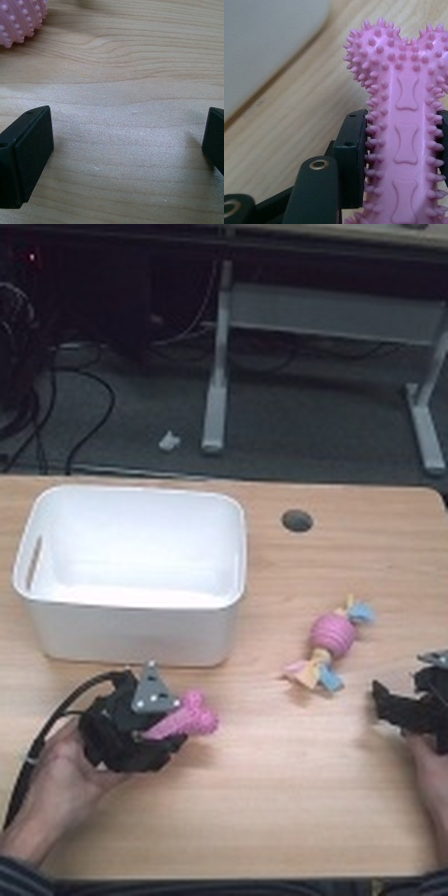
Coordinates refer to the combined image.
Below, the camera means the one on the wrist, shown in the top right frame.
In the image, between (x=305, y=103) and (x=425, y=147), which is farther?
(x=305, y=103)

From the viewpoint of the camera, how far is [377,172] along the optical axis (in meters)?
0.073

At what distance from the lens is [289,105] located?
163 millimetres

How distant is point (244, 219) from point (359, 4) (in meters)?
0.177

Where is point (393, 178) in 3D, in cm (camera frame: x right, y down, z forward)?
(1.9, 2.2, 7.1)

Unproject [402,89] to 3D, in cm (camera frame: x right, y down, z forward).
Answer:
(2.5, -0.8, 8.1)

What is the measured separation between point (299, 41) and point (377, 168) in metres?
0.113

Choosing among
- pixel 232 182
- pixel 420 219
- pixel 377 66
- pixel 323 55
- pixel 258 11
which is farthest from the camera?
pixel 323 55

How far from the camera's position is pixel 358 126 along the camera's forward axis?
3.39 inches

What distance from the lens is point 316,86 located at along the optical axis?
0.165m

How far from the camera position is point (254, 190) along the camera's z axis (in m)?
0.146

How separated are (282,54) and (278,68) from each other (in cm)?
1.0

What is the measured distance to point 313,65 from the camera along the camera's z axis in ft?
0.563

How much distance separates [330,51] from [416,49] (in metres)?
0.099

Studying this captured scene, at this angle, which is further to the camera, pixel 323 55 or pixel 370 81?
pixel 323 55

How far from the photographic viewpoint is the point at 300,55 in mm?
177

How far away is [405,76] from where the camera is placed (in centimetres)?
8.2
